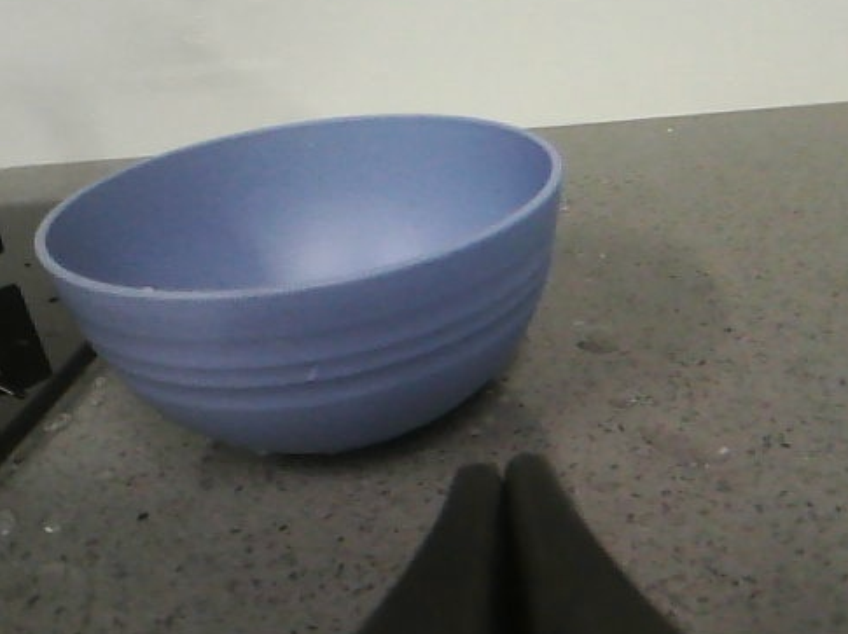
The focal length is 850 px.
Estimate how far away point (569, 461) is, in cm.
24.0
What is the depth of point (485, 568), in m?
0.085
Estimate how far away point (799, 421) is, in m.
0.248
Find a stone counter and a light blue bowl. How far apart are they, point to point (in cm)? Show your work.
Stone counter: pixel (778, 329), depth ≈ 29.6 cm
Light blue bowl: pixel (317, 283), depth ≈ 18.7 cm
Difference in the image plane ≈ 13.6 cm
Depth difference = 29.6 - 18.7 = 10.9 cm
Total distance = √(difference in the image plane² + depth difference²) = √(13.6² + 10.9²) = 17.4 cm
